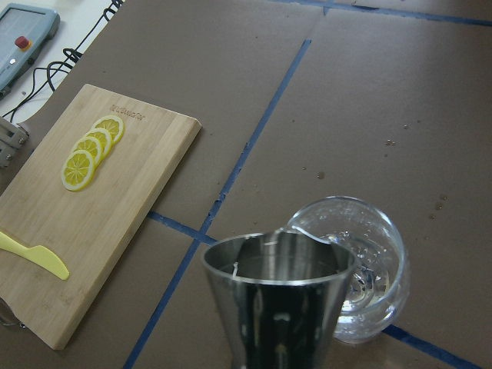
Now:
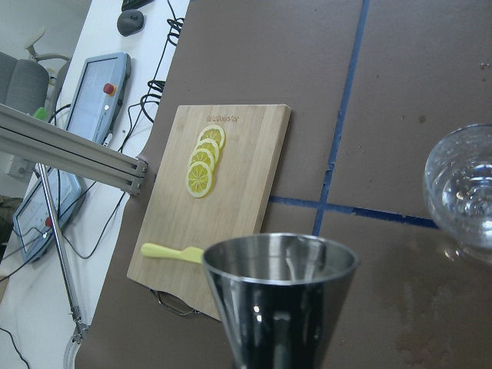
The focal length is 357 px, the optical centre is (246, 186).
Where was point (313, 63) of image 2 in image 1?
[237, 87]
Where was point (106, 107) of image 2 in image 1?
[12, 60]
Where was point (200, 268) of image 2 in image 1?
[44, 274]
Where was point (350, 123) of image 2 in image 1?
[254, 158]
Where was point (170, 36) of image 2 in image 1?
[107, 11]
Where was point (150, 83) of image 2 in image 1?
[66, 51]
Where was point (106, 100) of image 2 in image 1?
[15, 53]
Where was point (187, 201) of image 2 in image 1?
[56, 190]
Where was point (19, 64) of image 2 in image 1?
out of view
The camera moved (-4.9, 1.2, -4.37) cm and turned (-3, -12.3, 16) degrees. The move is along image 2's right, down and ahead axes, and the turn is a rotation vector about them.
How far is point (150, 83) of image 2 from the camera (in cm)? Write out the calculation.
In image 1: (66, 51)
Lens distortion: small
Without the rotation = (66, 51) rotated by (3, 12.3, -16) degrees = (121, 84)
Disparity in x = 121 - 150 = -29 px
Pixels from centre = 121 - 246 = -125 px
Depth = (focal length * move right - pixels from centre * move ahead) / disparity = (357 * (-4.9) - (-125) * (-4.37)) / (-29) = (-1749.3 - 546.25) / (-29) = -2295.55 / (-29) = 79.2 cm
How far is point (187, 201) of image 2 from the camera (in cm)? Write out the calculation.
In image 1: (56, 190)
Lens distortion: small
Without the rotation = (56, 190) rotated by (3, 12.3, -16) degrees = (150, 210)
Disparity in x = 150 - 187 = -37 px
Pixels from centre = 150 - 246 = -96 px
Depth = (focal length * move right - pixels from centre * move ahead) / disparity = (357 * (-4.9) - (-96) * (-4.37)) / (-37) = (-1749.3 - 419.52) / (-37) = -2168.82 / (-37) = 58.6 cm
